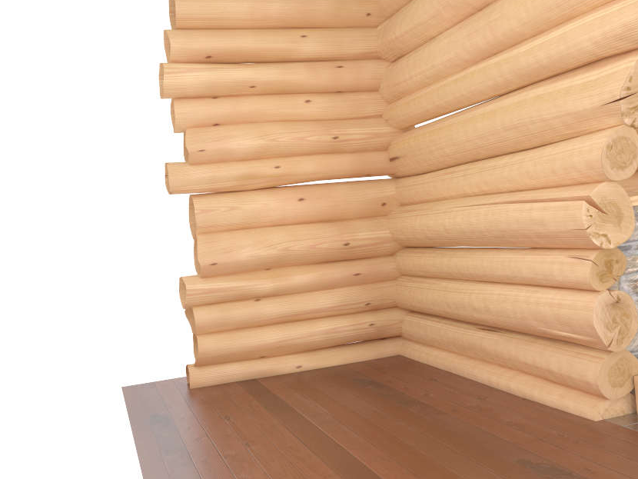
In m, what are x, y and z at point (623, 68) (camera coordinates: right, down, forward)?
(1.92, -1.08, 4.35)

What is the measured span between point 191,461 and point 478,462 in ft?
6.29

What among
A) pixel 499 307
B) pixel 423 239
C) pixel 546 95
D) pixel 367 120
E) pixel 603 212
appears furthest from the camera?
pixel 367 120

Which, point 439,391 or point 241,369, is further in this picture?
point 241,369

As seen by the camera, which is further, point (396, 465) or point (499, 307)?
point (499, 307)

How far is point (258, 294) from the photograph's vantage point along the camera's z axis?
710cm

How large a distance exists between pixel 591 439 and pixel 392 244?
11.4ft

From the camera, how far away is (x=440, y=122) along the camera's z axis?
21.4 ft

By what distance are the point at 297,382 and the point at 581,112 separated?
11.9ft

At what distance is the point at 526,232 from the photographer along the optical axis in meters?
5.23

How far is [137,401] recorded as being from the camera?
6556mm

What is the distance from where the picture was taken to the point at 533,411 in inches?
199

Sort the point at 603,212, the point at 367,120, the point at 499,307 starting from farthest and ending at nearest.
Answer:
the point at 367,120
the point at 499,307
the point at 603,212

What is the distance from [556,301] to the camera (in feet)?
16.4

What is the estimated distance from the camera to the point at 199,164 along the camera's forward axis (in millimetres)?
6964

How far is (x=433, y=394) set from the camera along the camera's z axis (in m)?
5.81

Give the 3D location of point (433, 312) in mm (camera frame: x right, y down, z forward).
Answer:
(1153, 738, 6917)

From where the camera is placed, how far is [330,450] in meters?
4.61

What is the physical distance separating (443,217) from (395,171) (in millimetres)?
1487

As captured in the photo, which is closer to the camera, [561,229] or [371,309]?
[561,229]

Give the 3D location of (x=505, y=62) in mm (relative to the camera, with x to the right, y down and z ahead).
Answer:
(1457, -1383, 5370)

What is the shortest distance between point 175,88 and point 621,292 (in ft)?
14.6

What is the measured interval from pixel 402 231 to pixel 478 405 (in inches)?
91.0
